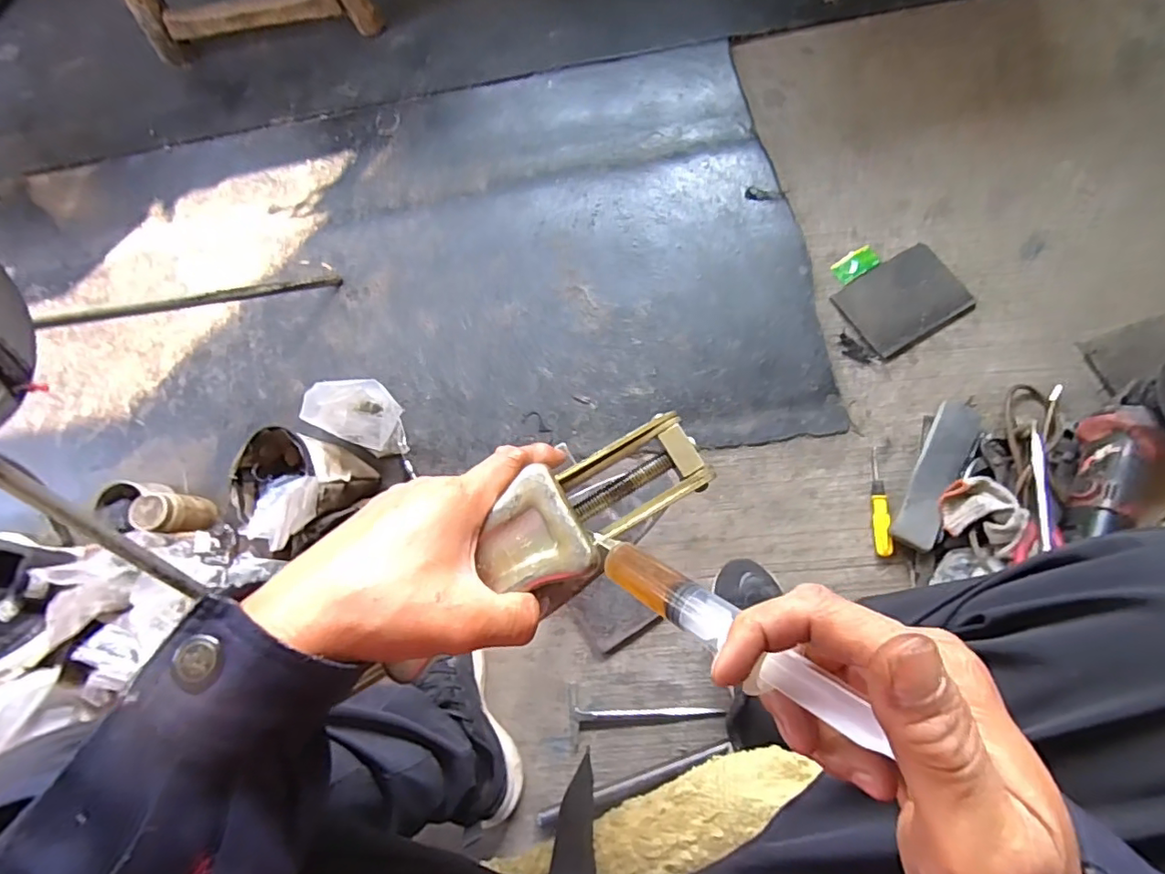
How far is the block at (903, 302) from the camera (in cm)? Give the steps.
Edges: (855, 334), (950, 270)
True size parallel to the image plane ≈ 15.2 cm
Apparent size = √((950 − 855)² + (334 − 270)²) = 115 px
Focal length ≈ 560 px
Distance = focal length × true size ÷ apparent size = 560 × 15.2 ÷ 115 = 74.0 cm
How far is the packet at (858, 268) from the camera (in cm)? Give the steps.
Edges: (834, 277), (875, 251)
True size parallel to the image plane ≈ 6.6 cm
Apparent size = √((875 − 834)² + (277 − 251)²) = 49 px
Distance = focal length × true size ÷ apparent size = 560 × 6.6 ÷ 49 = 75.4 cm
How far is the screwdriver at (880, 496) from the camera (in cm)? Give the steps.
Edges: (872, 448), (885, 559)
True size parallel to the image plane ≈ 13.7 cm
Apparent size = √((885 − 872)² + (559 − 448)²) = 112 px
Distance = focal length × true size ÷ apparent size = 560 × 13.7 ÷ 112 = 68.5 cm
